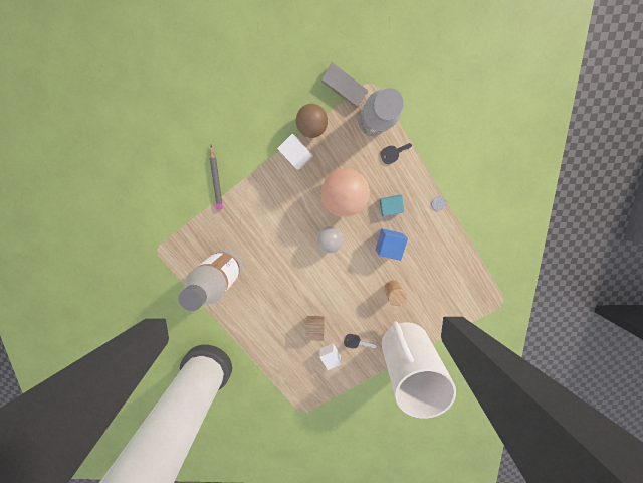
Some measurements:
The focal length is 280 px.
what depth is the block seen at <295, 151> at
In centimetres, please. Round it. Digits only. 37
How far would I have to move to get from the ball seen at <311, 120> to the bottle seen at <381, 111> in a straight line? In centimetres, please. Round it. Digits only. 10
between pixel <380, 42> and the bottle seen at <381, 111> which is further from camera pixel <380, 42>
